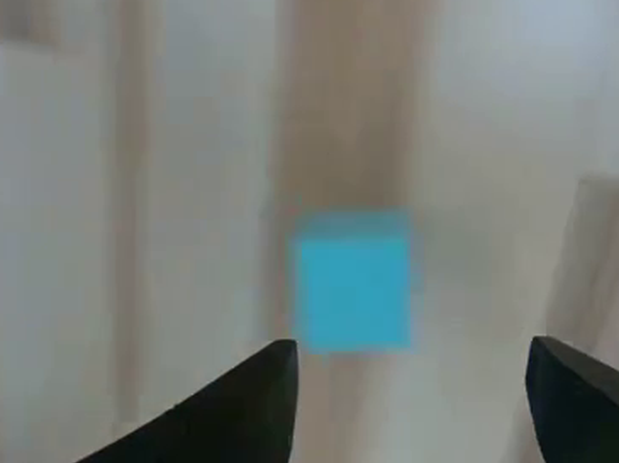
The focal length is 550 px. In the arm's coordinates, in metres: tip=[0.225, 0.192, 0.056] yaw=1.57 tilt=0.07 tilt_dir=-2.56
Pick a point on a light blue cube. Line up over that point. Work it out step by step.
Light blue cube: at (355, 284)
Going straight down, the gripper lands at: (411, 301)
Error right in the image ≈ -0.014 m
Error up in the image ≈ 0.005 m
Image right, in the arm's axes = (cos(yaw), sin(yaw)) = (cos(1.57), sin(1.57)) = (0.001, 1.000)
Image up, in the arm's axes = (-sin(yaw), cos(yaw)) = (-1.000, 0.001)
Move = error right * image right + error up * image up = -0.014 * (0.001, 1.000) + 0.005 * (-1.000, 0.001) = (-0.005, -0.014) m
New position = tip + move = (0.225, 0.192) + (-0.005, -0.014) = (0.220, 0.178) m
Length of the move = sqrt((-0.005)^2 + (-0.014)^2) = 0.015 m
Lined up before the move (within 0.02 m)? 0.015 < 0.02, so yes
